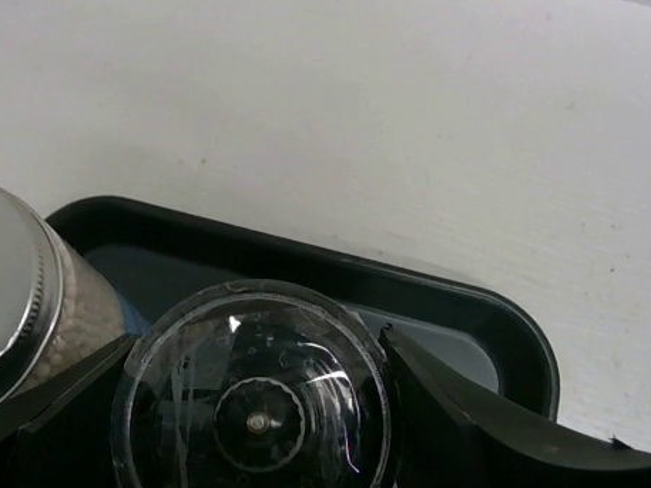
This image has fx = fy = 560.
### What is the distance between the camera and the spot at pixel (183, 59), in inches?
12.2 inches.

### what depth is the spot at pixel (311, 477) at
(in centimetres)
11.4 centimetres.

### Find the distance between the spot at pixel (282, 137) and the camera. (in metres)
0.296 metres.

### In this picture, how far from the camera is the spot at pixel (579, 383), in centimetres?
26.0 centimetres.

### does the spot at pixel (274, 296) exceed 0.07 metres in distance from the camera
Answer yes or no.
Yes.

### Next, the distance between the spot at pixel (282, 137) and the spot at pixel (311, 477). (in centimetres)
21.1 centimetres.

